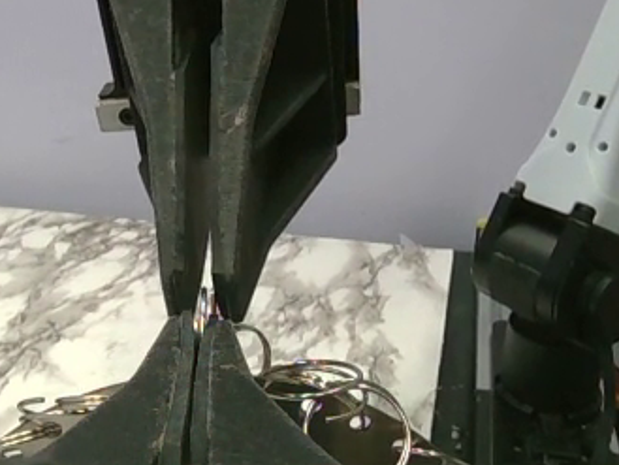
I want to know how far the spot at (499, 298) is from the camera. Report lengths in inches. Around 18.8 inches
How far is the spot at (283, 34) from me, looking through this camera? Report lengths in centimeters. Around 18.9 centimeters
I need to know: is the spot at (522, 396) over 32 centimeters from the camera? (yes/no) Yes
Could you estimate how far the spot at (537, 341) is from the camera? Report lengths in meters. Around 0.485 meters
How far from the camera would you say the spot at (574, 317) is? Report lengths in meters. Around 0.446 meters
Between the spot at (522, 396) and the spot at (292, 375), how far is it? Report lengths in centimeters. Around 16.0 centimeters
